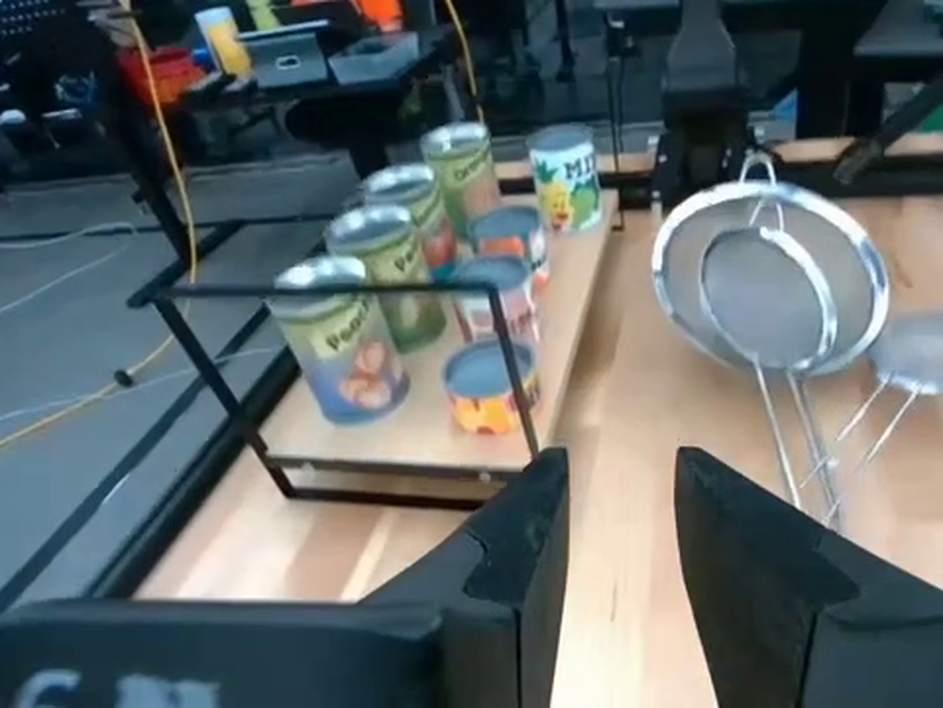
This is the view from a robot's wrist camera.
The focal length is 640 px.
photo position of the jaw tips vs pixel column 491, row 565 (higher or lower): higher
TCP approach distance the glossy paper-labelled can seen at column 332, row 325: 291 millimetres
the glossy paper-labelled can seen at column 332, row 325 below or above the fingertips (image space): above
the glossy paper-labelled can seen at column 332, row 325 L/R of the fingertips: left
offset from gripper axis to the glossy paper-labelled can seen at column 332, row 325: 156 millimetres left / 61 millimetres down
